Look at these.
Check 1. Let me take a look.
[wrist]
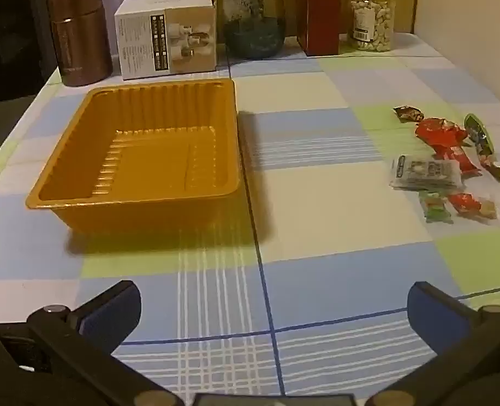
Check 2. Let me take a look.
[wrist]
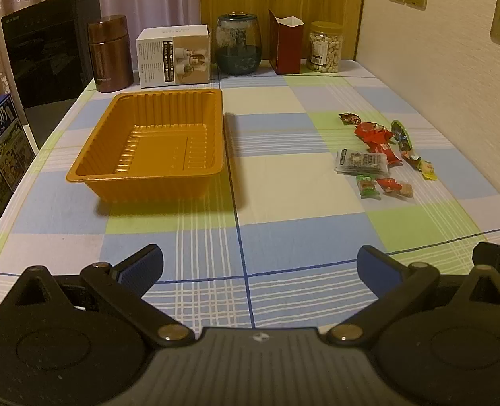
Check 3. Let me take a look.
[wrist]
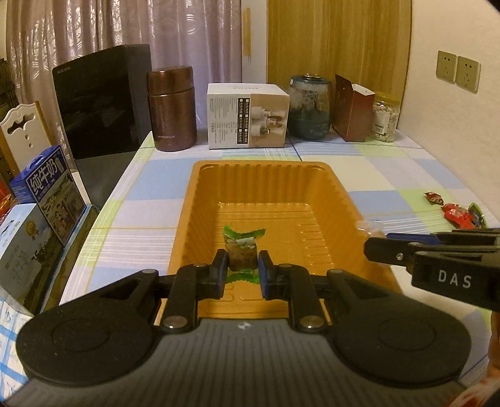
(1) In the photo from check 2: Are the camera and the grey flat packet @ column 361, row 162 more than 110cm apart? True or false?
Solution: false
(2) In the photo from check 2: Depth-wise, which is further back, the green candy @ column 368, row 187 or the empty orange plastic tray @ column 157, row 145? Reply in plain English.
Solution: Of the green candy @ column 368, row 187 and the empty orange plastic tray @ column 157, row 145, the more remote from the camera is the empty orange plastic tray.
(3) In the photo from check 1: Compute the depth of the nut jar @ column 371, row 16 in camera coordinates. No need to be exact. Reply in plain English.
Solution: Measured from the camera, the nut jar @ column 371, row 16 is 74cm away.
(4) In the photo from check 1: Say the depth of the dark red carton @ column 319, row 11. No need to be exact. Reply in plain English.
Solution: The photo places the dark red carton @ column 319, row 11 at a depth of 71cm.
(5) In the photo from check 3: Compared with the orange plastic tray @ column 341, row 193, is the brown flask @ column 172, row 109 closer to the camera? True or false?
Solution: false
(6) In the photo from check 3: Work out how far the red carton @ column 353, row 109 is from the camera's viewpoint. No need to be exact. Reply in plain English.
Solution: As far as I can tell, the red carton @ column 353, row 109 is 52cm from the camera.
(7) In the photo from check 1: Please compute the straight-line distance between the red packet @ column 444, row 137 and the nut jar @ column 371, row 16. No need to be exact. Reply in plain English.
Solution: The Euclidean distance from the red packet @ column 444, row 137 to the nut jar @ column 371, row 16 measures 39cm.
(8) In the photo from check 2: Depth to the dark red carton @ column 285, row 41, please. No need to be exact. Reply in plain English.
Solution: The dark red carton @ column 285, row 41 sits 68cm from the camera.
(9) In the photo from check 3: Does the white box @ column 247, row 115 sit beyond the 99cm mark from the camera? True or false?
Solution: false
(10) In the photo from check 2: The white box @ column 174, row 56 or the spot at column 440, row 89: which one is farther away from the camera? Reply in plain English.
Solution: In terms of distance to the camera, between the white box @ column 174, row 56 and the spot at column 440, row 89 the larger belongs to the white box @ column 174, row 56.
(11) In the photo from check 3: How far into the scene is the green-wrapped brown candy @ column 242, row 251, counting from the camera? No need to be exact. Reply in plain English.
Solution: The green-wrapped brown candy @ column 242, row 251 sits 15cm from the camera.
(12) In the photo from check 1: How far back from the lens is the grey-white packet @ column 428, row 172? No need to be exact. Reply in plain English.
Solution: Relative to the camera, the grey-white packet @ column 428, row 172 sits at a depth of 43cm.
